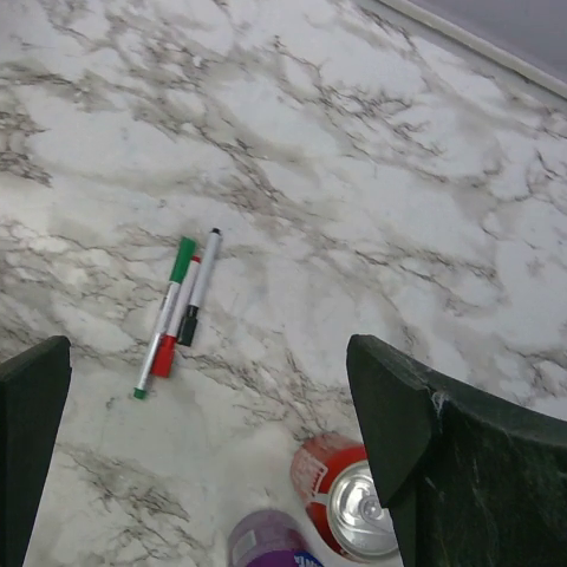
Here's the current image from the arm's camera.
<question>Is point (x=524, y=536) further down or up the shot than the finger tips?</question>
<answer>down</answer>
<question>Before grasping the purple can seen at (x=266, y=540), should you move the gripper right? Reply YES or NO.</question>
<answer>YES</answer>
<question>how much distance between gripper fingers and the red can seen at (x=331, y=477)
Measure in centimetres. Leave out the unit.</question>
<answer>16.3</answer>
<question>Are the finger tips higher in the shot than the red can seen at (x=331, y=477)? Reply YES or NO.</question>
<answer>YES</answer>
